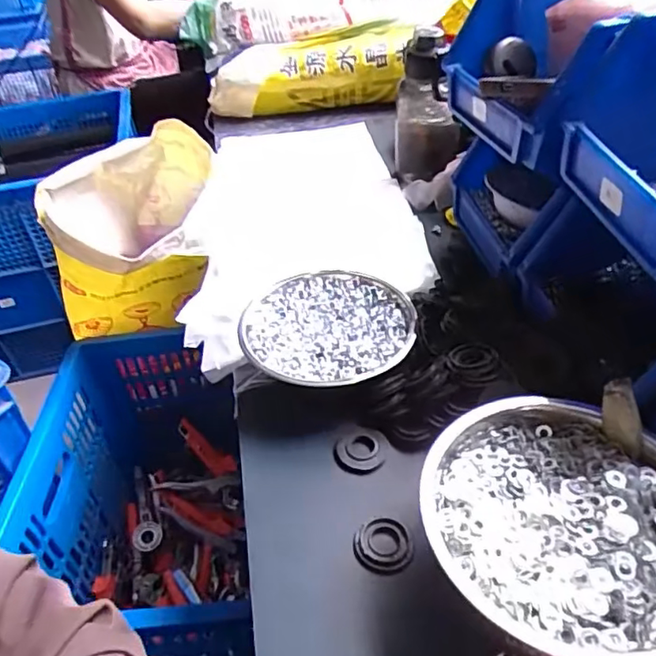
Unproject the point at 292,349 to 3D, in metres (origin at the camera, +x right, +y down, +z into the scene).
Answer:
(-0.034, 0.021, 0.552)

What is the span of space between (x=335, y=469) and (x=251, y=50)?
3.186 feet

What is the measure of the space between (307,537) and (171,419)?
2.266ft

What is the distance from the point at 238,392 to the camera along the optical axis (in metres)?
0.579

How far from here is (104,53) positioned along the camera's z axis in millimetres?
1546

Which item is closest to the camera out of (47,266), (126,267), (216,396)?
(126,267)

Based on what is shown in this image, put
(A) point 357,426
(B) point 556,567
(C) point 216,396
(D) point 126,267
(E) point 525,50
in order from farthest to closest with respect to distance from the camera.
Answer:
1. (C) point 216,396
2. (D) point 126,267
3. (E) point 525,50
4. (A) point 357,426
5. (B) point 556,567

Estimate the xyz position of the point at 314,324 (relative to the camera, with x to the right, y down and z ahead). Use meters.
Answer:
(-0.014, -0.004, 0.583)

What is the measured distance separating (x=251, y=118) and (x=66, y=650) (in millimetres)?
1016

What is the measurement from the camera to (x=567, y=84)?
0.479 m

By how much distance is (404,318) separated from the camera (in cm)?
57.2

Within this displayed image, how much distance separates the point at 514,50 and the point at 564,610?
0.549 m

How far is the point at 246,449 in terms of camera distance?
0.519m

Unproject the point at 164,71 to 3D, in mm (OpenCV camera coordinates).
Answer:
(-500, -781, 1764)

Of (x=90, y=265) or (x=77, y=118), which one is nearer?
(x=90, y=265)

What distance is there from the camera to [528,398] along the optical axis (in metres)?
0.447

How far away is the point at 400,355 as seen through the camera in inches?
20.56

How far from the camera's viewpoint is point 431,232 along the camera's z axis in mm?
792

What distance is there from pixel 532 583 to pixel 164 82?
5.559 ft

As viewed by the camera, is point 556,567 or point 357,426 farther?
point 357,426

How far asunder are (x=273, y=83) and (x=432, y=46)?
0.389 m

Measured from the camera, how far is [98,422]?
970mm

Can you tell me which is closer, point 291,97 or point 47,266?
point 291,97
